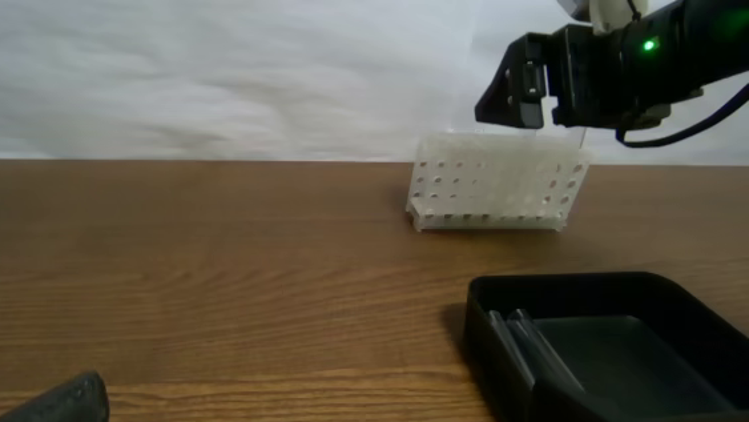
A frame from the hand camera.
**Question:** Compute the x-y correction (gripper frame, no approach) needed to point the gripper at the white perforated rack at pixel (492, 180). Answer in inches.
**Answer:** Right: 7.0 inches; down: 2.8 inches

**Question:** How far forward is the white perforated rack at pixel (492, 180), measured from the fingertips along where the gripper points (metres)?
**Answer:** 0.373 metres

